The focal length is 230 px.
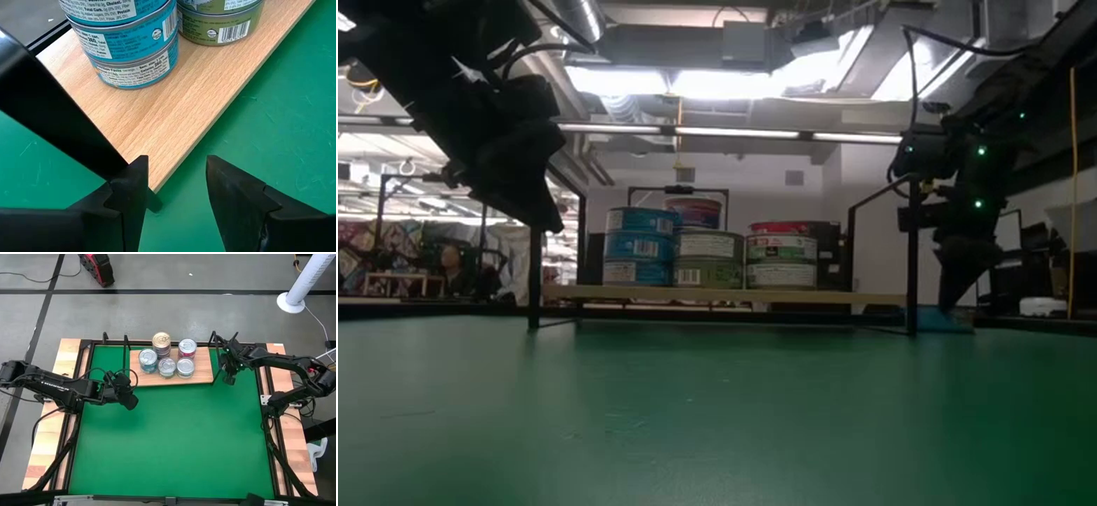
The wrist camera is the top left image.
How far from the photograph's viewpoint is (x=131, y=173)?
83 mm

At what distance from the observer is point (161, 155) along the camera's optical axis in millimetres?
177

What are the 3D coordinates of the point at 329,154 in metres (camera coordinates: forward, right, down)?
(0.211, 0.143, 0.025)

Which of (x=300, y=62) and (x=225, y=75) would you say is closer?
(x=225, y=75)

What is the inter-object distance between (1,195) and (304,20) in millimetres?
401

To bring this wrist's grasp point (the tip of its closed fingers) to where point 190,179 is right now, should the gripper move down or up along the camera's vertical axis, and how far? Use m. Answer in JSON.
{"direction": "down", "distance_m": 0.028}

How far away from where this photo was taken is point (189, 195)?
20.0 centimetres

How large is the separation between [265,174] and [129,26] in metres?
0.165

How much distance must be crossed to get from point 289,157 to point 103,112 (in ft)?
0.565

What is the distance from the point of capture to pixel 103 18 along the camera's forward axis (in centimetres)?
14.0

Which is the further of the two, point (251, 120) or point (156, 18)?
point (251, 120)

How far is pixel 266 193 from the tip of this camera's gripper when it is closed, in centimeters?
4.8

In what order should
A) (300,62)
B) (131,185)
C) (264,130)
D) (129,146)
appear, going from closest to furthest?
1. (131,185)
2. (129,146)
3. (264,130)
4. (300,62)

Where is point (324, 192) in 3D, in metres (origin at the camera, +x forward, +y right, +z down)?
(0.195, 0.128, 0.055)

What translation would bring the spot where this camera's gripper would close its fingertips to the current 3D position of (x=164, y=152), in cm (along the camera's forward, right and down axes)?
(6.8, -0.5, 0.1)

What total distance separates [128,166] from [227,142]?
5.87 inches

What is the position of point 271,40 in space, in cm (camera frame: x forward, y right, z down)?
(22.4, 9.8, -8.1)

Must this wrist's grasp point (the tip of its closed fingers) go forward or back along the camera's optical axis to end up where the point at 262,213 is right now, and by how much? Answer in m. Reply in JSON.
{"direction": "back", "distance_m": 0.046}

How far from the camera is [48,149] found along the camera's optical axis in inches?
9.11

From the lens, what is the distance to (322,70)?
0.840 ft

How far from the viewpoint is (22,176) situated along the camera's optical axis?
0.714 ft

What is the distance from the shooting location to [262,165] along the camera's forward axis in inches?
8.23

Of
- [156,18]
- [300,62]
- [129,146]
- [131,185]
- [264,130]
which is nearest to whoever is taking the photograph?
[131,185]

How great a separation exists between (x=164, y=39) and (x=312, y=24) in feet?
0.731

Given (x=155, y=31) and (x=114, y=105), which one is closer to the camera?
(x=155, y=31)

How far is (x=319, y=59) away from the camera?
10.37 inches

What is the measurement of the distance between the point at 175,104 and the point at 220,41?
76mm
